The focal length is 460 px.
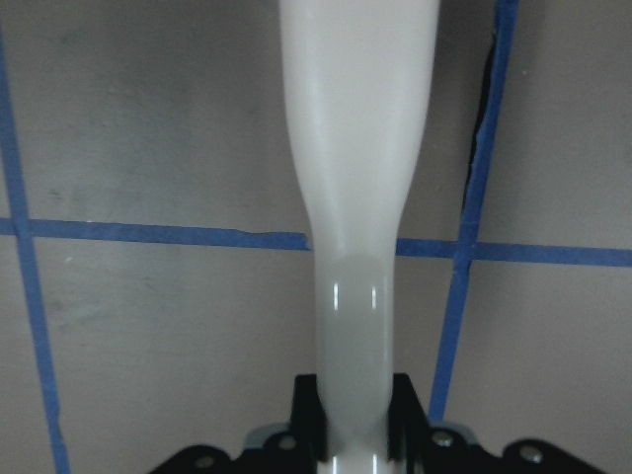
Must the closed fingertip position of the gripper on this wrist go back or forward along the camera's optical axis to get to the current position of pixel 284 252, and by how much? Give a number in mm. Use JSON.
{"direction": "forward", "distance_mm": 85}

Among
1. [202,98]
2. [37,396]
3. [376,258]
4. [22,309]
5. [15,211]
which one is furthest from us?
[37,396]

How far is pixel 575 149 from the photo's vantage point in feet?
0.726

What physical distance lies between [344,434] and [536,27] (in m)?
0.188

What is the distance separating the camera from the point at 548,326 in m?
0.256

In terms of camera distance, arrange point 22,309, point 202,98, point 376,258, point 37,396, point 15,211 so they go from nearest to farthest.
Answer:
point 376,258
point 202,98
point 15,211
point 22,309
point 37,396

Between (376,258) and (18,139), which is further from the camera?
(18,139)

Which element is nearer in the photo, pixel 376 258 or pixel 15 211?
pixel 376 258

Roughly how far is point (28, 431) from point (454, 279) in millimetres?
283

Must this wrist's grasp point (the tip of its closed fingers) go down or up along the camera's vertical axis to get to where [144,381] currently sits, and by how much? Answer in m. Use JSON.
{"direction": "down", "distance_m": 0.029}

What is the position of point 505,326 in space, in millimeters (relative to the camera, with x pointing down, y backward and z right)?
(49, -257, 105)

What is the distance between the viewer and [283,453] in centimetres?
10.9

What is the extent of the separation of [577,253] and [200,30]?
218 mm

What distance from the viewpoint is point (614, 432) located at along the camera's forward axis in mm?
281

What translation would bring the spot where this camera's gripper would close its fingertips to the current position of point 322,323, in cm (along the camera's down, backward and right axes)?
(-3.4, 3.1, -1.1)

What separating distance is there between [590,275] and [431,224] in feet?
0.300

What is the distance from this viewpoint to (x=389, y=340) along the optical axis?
0.431ft

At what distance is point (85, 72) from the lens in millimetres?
217

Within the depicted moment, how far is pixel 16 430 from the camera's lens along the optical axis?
0.292 m

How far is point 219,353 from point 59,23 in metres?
0.187

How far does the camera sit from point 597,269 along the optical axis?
244 mm

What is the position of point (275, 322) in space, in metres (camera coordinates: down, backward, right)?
(0.048, -0.260, -0.024)

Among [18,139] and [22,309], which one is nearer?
[18,139]

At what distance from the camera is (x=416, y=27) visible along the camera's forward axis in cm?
11.2

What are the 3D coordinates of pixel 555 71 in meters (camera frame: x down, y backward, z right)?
(-0.076, -0.208, 0.109)

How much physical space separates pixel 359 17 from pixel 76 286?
222 millimetres

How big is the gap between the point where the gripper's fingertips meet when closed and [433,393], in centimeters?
13.2
